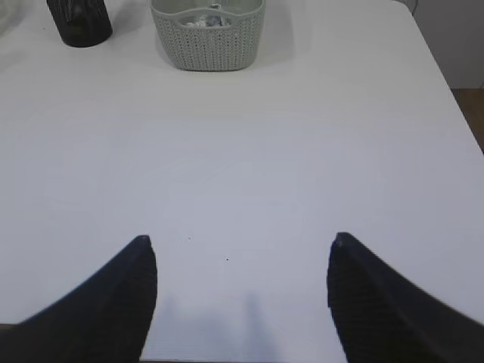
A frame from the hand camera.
What's the approach-axis offset to the basket at (228, 47) from the fingertips?
a. 87.7 centimeters b. 379.6 centimeters c. 42.2 centimeters d. 182.5 centimeters
c

Give the lateral move that would center the gripper on the basket at (228, 47). (in cm)
Left by 0.8 centimeters

Give the vertical distance between the gripper's pointing direction and the basket at (228, 47) in the hand-mounted camera view. (in cm)
Up by 1.4 centimeters

